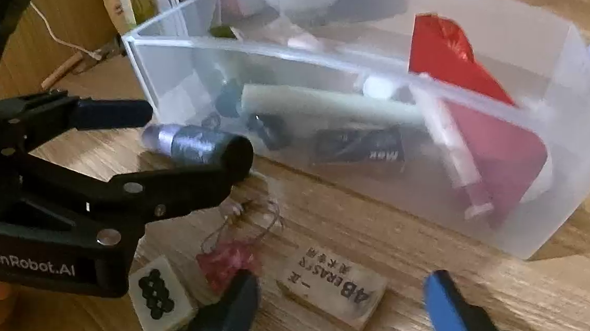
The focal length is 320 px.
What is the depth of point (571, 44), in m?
0.155
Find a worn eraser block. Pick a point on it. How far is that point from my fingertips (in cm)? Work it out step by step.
Where the fingertips would meet: pixel (342, 286), depth ~ 12.9 cm
Worn eraser block: pixel (346, 291), depth ~ 12.2 cm
Forward = object depth - fingertip depth = 12.2 - 12.9 = -0.7 cm
Right of the fingertips ~ 0.2 cm
Down from the fingertips ~ 0.0 cm
Total distance = sqrt(forward**2 + right**2 + down**2) = sqrt((-0.7)**2 + 0.2**2 + 0.0**2) = 0.7 cm
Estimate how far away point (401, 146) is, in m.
0.123
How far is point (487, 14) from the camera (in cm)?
18.9
